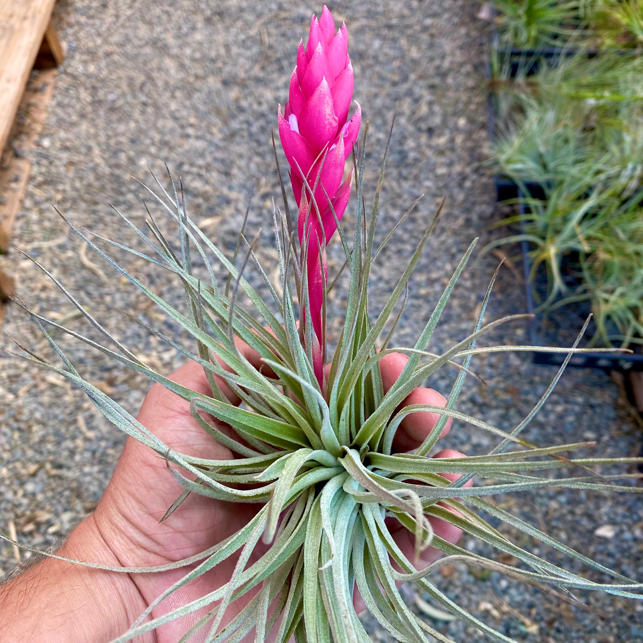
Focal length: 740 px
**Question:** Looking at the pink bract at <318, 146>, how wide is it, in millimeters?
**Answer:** Roughly 25 millimeters.

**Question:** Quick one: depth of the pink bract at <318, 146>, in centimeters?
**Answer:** Roughly 27.0 centimeters.

